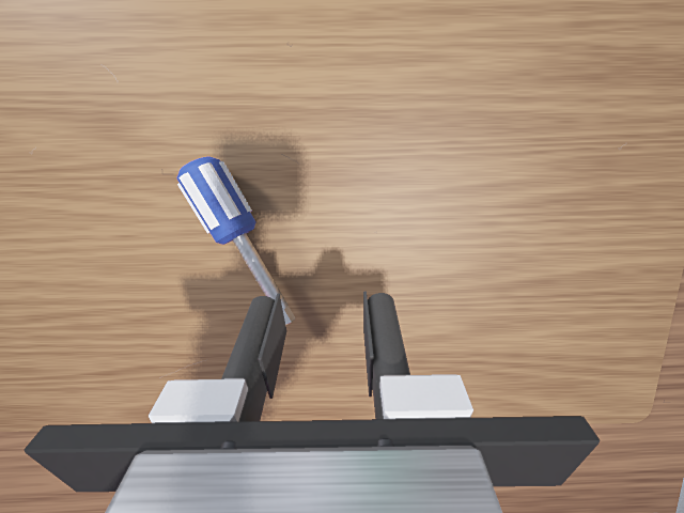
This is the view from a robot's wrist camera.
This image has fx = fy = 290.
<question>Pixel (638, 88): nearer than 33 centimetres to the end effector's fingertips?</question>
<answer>Yep</answer>
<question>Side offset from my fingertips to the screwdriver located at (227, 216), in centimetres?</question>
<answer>5.7 left</answer>
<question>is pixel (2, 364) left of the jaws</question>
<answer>Yep</answer>
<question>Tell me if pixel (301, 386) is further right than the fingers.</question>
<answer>Nope</answer>
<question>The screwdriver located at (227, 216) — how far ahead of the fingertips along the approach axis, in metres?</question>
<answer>0.065</answer>
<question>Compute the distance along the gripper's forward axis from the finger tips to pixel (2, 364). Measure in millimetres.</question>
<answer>48</answer>
